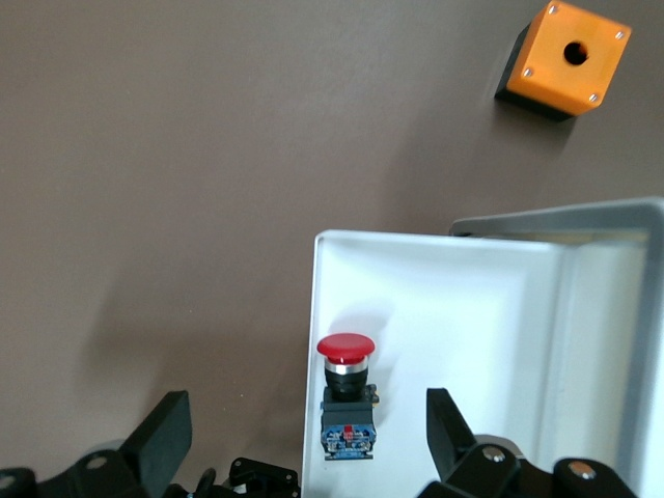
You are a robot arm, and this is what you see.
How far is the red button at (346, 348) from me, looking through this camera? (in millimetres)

The red button at (346, 348) sits about 244 millimetres away.

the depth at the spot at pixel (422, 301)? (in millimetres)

The camera is 268 millimetres from the spot at pixel (422, 301).

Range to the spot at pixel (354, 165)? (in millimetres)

It's 424 millimetres away.

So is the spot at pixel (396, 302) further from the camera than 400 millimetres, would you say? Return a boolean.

false

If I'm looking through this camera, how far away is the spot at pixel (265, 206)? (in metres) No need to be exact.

Somewhere near 0.43 metres.

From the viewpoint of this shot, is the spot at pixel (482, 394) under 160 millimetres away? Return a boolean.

false

